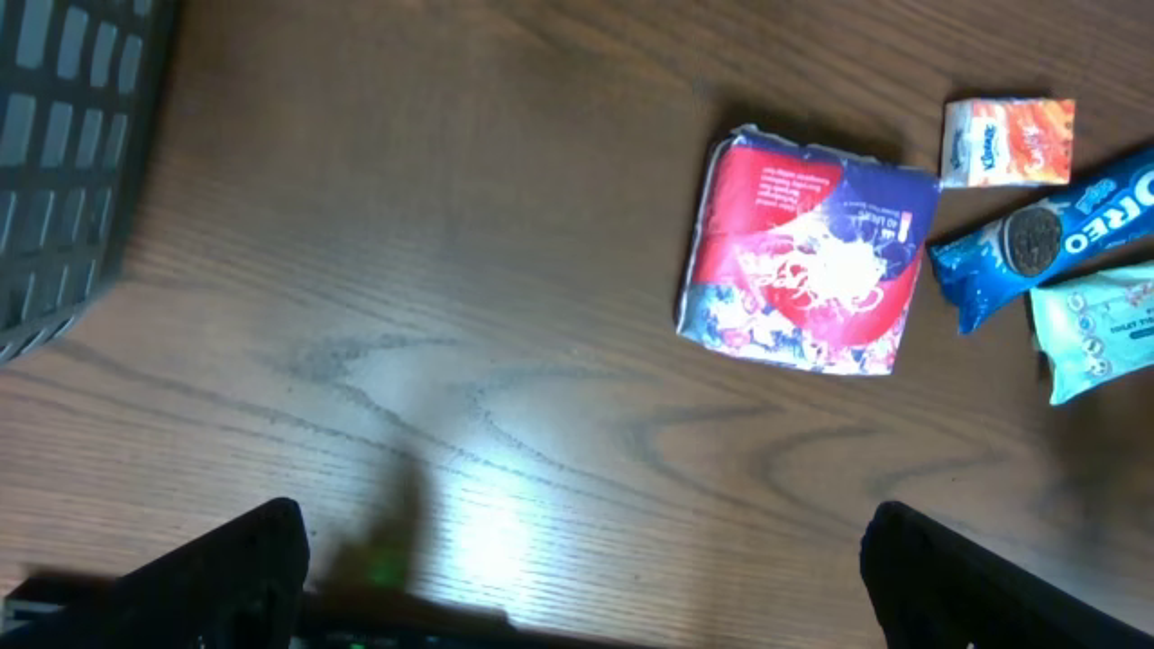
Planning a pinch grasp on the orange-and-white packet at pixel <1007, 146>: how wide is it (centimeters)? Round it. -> ~5 cm.
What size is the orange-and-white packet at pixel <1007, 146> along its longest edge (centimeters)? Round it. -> ~8 cm.
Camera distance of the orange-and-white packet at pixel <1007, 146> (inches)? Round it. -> ~14 in.
